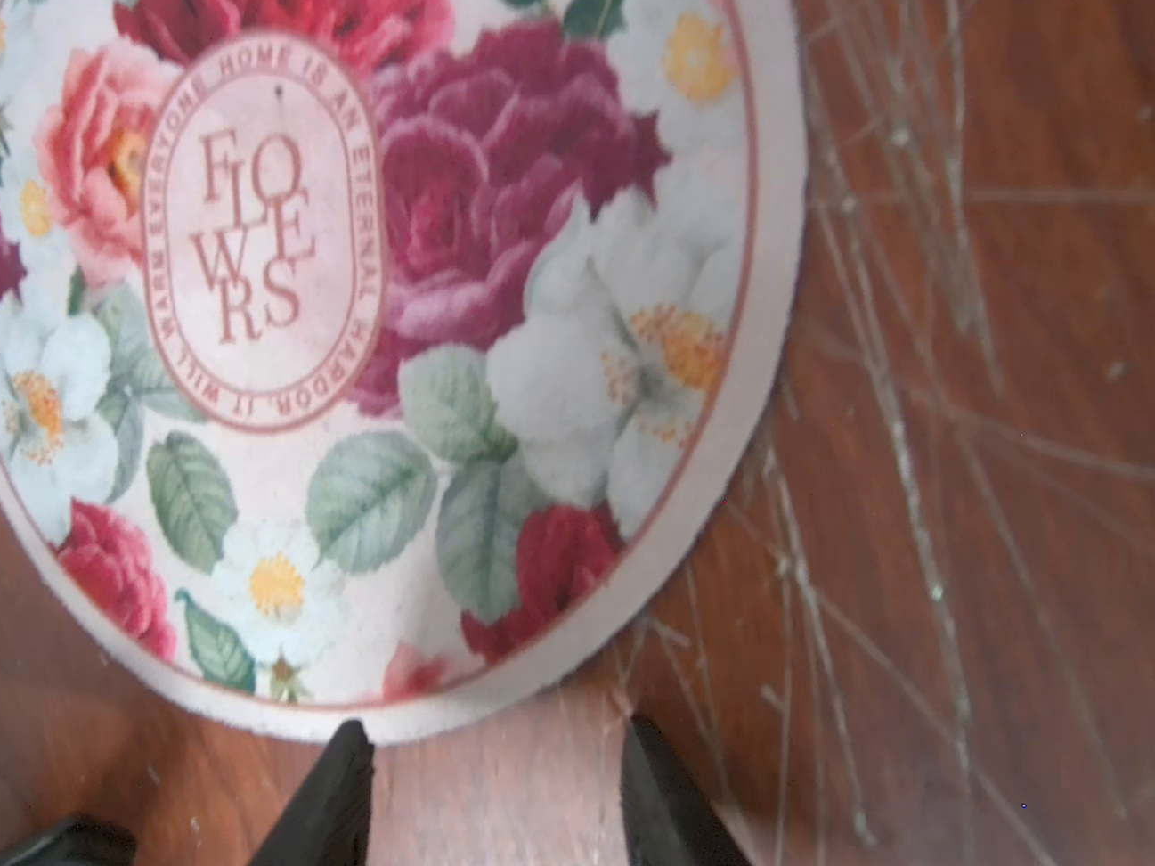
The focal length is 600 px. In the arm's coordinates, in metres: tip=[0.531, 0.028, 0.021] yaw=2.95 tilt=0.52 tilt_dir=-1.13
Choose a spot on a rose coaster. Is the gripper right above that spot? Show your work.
Rose coaster: pixel (382, 162)
Where the gripper would land: (522, 731)
Error right in the image ≈ -0.027 m
Error up in the image ≈ 0.092 m
Image right, in the arm's axes = (cos(yaw), sin(yaw)) = (cos(2.95), sin(2.95)) = (-0.982, 0.190)
Image up, in the arm's axes = (-sin(yaw), cos(yaw)) = (-0.190, -0.982)
Move = error right * image right + error up * image up = -0.027 * (-0.982, 0.190) + 0.092 * (-0.190, -0.982) = (0.009, -0.095) m
Goal = tip + move = (0.531, 0.028) + (0.009, -0.095) = (0.540, -0.067) m
Length of the move = sqrt(0.009^2 + (-0.095)^2) = 0.095 m
Lined up (within 0.02 m)? 0.095 >= 0.02, so no
